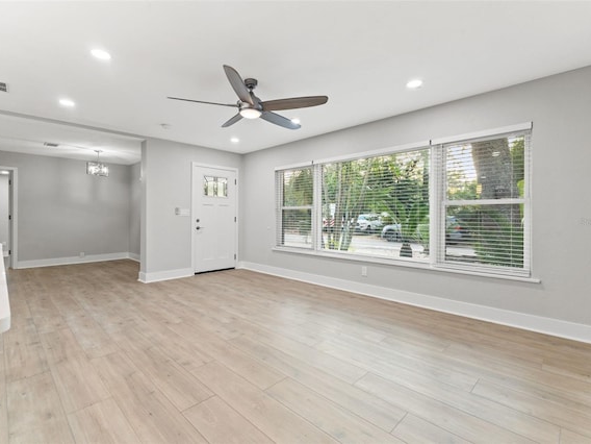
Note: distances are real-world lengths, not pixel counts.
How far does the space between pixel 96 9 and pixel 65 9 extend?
0.22 metres

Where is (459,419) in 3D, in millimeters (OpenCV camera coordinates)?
(955, 1156, 1697)

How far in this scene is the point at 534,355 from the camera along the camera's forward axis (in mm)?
2468

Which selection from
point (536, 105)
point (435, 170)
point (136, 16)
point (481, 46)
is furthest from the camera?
point (435, 170)

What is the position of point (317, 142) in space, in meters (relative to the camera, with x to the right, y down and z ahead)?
(0.38, -1.39, 4.96)

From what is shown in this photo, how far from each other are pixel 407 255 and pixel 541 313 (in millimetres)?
1444

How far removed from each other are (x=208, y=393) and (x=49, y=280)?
193 inches

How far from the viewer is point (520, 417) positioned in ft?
5.69

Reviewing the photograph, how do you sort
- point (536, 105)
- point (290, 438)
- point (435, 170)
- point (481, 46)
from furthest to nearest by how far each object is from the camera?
point (435, 170), point (536, 105), point (481, 46), point (290, 438)

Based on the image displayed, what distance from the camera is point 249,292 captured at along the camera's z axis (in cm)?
432

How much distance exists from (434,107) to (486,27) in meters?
1.49

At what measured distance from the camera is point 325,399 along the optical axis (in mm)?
1831

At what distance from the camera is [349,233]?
4608 millimetres

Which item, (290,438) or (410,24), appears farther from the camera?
(410,24)

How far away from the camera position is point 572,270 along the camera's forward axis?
282 cm

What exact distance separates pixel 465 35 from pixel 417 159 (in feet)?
5.60

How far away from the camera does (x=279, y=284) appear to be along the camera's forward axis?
4886mm

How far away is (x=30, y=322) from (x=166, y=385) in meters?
2.27

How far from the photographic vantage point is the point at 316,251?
4.97 meters

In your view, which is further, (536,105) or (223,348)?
(536,105)

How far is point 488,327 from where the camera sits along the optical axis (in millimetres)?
3055

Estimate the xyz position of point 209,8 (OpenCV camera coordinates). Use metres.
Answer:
(-0.60, -1.48, 1.94)

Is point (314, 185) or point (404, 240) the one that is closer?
point (404, 240)
